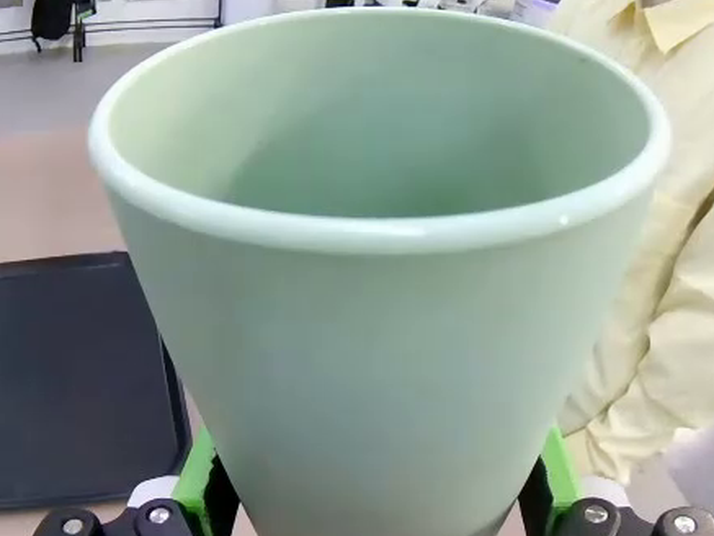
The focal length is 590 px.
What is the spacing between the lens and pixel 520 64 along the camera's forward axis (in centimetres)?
10.3

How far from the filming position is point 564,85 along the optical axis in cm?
9.6

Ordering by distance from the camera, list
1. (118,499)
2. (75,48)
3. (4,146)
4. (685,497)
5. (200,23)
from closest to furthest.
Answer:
(118,499)
(4,146)
(685,497)
(75,48)
(200,23)

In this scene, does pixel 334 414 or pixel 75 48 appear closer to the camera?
pixel 334 414

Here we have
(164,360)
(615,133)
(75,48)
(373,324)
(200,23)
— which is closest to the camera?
(373,324)

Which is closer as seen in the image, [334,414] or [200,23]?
[334,414]

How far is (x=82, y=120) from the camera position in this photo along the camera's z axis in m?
2.758

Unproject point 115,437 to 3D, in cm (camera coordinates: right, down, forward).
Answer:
(-22.3, 15.6, 49.8)

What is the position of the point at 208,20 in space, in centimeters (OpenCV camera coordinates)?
(-107.8, -178.3, 391.0)

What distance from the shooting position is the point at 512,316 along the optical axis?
62 mm

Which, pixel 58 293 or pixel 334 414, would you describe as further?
pixel 58 293

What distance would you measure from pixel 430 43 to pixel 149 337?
1.831 feet

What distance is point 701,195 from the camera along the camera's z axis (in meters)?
0.555

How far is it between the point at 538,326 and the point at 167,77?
0.234ft

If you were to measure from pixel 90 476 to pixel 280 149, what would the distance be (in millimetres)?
454

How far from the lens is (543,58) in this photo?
0.323 ft

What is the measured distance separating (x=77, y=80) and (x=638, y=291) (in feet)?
11.253

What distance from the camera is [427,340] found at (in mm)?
62

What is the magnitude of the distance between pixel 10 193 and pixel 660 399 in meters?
0.947

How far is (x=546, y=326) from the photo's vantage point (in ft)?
0.217

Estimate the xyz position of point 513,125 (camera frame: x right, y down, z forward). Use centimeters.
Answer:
(3.0, -2.8, 10.9)

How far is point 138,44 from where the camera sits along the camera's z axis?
3759 mm

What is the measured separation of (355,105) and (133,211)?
6.8cm
